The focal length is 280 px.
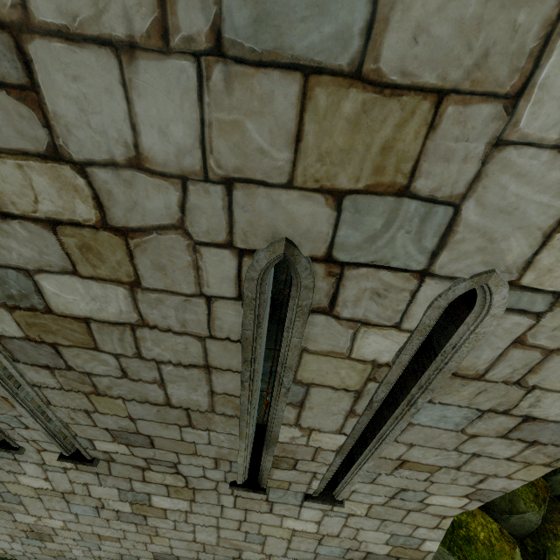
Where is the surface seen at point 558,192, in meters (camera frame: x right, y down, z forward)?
(1.04, -0.33, 1.04)

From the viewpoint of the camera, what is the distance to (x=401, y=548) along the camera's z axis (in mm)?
4070

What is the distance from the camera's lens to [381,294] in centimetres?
144

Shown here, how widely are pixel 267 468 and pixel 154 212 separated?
3.04 m

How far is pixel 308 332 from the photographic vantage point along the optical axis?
167 cm

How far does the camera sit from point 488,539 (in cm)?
633

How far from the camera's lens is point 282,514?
12.8 feet

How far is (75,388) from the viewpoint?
2.44m

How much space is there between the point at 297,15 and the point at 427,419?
2.51 metres

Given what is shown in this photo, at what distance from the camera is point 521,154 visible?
98 cm

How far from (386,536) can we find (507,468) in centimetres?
246

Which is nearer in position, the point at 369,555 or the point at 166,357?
the point at 166,357

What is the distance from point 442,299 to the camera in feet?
4.56

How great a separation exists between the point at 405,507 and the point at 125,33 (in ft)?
16.1

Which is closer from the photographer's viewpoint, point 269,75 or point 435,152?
point 269,75

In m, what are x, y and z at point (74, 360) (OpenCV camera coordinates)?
(-1.58, 0.62, 2.15)

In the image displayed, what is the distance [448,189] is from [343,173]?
1.34 ft

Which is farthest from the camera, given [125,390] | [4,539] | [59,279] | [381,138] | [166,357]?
[4,539]

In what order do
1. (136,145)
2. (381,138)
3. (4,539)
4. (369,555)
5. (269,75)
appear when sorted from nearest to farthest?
(269,75), (381,138), (136,145), (369,555), (4,539)

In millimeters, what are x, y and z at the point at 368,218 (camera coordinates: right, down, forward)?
(376, -261, 1186)

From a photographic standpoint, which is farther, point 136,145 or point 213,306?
point 213,306

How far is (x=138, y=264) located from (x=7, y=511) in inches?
249

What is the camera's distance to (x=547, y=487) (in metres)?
7.18
